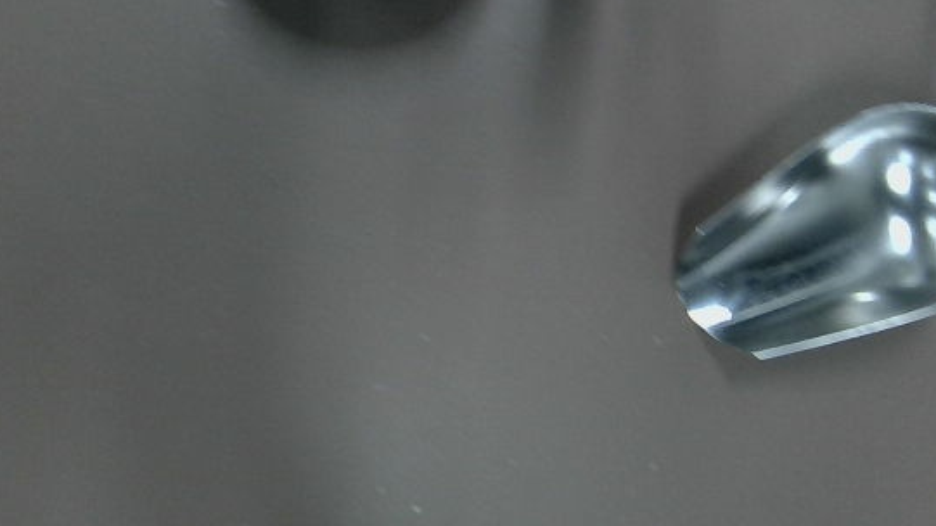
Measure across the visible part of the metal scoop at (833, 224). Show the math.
Actual size ≈ 9.7 cm
Opposite edges: (811, 144), (865, 335)
Size in the image = √((865 − 811)² + (335 − 144)²) = 198 px
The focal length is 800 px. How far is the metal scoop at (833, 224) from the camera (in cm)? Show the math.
Distance = focal length × actual size ÷ size in the image = 800 × 9.7 ÷ 198 = 39.2 cm
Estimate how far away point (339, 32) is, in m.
0.39
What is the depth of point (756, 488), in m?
0.40
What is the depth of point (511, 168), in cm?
39.5
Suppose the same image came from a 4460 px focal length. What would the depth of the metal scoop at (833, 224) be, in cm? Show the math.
Distance = focal length × actual size ÷ size in the image = 4460 × 9.7 ÷ 198 = 218.5 cm
